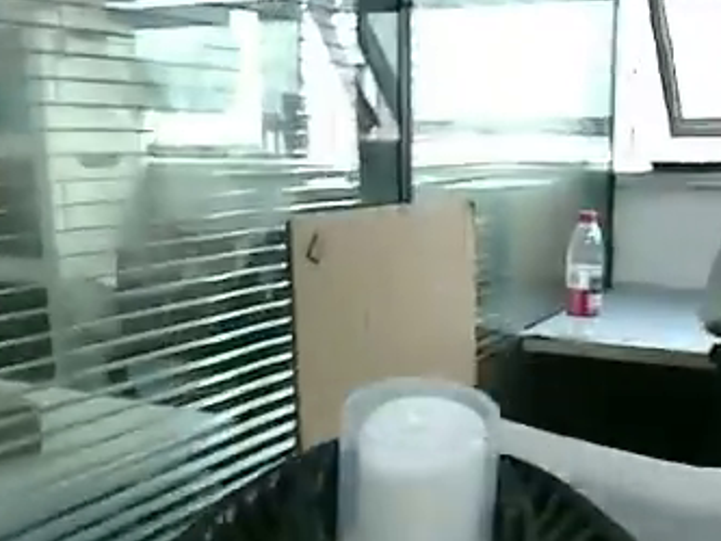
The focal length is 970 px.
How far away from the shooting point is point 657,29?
1921 millimetres

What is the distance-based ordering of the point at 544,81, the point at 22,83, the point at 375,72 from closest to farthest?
the point at 22,83 → the point at 375,72 → the point at 544,81

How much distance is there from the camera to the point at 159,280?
3.206ft

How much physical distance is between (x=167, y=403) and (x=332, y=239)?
0.285m

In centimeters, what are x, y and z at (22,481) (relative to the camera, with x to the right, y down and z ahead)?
(-28.8, 18.2, 86.4)

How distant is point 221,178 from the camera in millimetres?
1036

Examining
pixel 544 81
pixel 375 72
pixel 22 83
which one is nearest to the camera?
pixel 22 83

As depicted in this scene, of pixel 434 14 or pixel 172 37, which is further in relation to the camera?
pixel 434 14

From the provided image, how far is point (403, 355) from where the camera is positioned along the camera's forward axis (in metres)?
1.302

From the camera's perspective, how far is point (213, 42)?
3.330 feet

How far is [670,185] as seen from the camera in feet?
6.563

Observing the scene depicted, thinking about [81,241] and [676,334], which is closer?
[81,241]

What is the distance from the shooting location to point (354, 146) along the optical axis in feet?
3.993

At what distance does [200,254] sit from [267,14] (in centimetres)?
27.2

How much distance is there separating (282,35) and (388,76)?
0.205m

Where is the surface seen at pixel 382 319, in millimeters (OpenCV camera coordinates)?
(28, 63, 1256)

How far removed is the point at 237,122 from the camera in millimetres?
1049

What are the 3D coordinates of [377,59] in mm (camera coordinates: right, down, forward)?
(23, -265, 1244)

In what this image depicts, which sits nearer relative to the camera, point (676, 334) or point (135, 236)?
point (135, 236)

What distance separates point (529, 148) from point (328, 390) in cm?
66.3

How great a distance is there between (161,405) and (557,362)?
0.941 meters

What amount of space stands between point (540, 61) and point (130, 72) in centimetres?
88.7

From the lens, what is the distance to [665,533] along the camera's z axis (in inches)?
17.67
